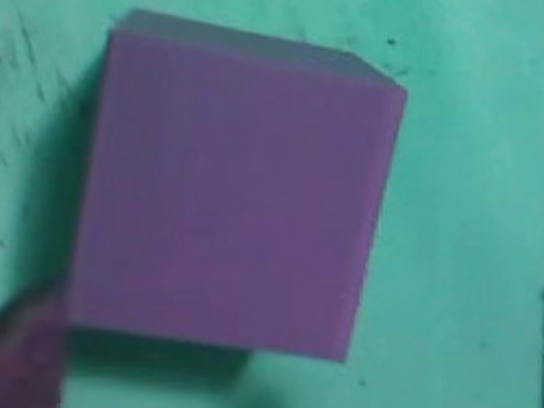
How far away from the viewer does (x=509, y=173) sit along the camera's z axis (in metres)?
0.213

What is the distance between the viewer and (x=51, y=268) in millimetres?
210

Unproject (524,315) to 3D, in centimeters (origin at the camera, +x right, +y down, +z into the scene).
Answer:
(6.8, 3.0, 22.4)

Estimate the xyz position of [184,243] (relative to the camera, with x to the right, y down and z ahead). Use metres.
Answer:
(-0.016, 0.007, 0.154)

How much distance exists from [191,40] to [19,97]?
0.066m

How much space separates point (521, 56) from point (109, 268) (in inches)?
4.58

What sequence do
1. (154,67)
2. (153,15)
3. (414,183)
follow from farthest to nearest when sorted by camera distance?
(414,183)
(153,15)
(154,67)

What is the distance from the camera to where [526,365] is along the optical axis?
0.228 m

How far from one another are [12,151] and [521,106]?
0.417 feet

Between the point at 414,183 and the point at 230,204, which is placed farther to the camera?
the point at 414,183

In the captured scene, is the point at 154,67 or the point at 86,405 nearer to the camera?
the point at 154,67

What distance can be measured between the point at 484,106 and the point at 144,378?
0.112 meters

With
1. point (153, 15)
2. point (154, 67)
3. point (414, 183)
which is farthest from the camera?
point (414, 183)

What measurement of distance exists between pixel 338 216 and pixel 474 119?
0.229 ft

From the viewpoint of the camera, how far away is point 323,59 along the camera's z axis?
6.75 inches

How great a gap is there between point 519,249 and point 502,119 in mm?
36

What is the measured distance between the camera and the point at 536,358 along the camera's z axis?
0.746 ft

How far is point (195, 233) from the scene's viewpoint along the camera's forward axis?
0.154 meters

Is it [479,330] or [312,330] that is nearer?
[312,330]

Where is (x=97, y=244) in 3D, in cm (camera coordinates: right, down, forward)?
(-3.1, 0.7, 15.3)

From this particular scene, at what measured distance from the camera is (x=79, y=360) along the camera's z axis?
21.7cm

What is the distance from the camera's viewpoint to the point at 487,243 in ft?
0.712

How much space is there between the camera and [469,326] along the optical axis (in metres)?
0.223
